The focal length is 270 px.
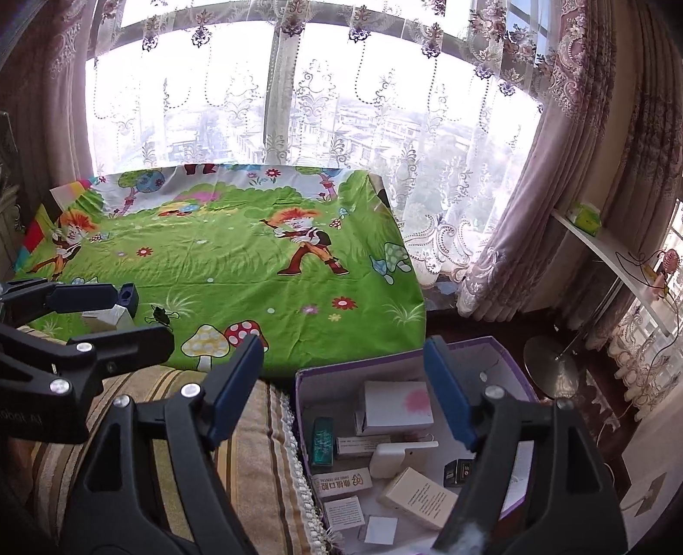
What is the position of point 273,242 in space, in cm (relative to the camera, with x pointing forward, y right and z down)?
(50.1, -13.1, -6.7)

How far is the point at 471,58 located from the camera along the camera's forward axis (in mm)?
590

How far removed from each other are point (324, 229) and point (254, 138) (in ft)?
1.465

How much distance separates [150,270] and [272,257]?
0.760 feet

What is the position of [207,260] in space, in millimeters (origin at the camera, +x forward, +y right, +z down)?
(428, -237, -29)

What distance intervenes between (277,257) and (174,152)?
56.6 cm

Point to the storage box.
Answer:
[505, 348]

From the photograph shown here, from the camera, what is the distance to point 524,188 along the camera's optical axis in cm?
77.1

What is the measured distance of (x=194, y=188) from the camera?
2.121 ft

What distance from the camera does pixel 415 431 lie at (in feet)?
1.002

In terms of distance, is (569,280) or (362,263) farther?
(569,280)

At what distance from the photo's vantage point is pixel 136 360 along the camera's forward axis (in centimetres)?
8.1

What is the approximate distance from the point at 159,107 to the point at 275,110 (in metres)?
0.378

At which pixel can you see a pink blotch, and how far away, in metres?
[419,401], 0.309 metres

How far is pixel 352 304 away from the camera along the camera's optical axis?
39.4 cm

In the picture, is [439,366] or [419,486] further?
[419,486]

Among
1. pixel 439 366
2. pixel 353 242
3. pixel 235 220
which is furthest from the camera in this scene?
pixel 235 220

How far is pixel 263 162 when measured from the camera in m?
0.751

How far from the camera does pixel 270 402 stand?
250 mm
